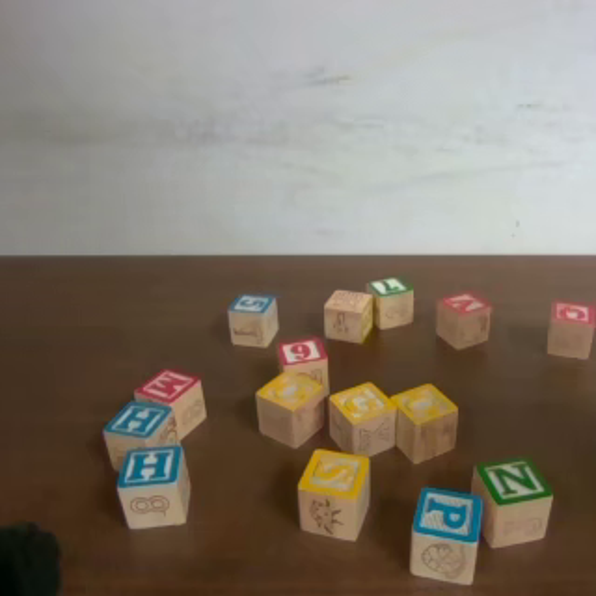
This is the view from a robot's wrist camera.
**Turn the picture a quarter turn counterclockwise: would the blue-faced cube seen at (153, 475) be below or above the stray cube seen at (336, 481)? Format: JSON**
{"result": "below"}

**If the frame were rotated by two half-turns, where would the blue-faced cube seen at (153, 475) sit relative to the stray cube seen at (336, 481), left or right? Format: JSON**
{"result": "left"}

